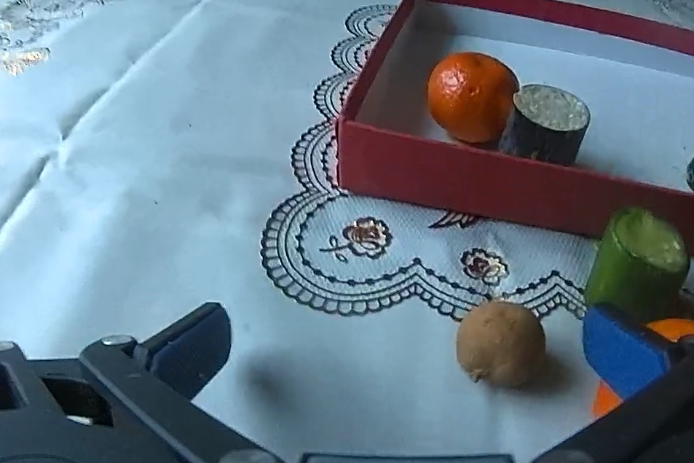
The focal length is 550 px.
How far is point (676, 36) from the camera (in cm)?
32.9
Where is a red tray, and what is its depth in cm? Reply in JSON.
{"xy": [663, 93], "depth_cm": 31.4}
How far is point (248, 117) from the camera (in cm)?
25.6
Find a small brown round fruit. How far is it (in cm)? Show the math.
Location: (497, 337)
Edges: (456, 333), (544, 353)
Span in the image = √((544 − 456)² + (353 − 333)²) = 90 px
Physical span ≈ 2.6 cm
Depth = focal length × physical span ÷ span in the image = 550 × 2.6 ÷ 90 = 15.9 cm
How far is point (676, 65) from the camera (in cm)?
33.6
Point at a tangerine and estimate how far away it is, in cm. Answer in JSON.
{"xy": [469, 87], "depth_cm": 23.0}
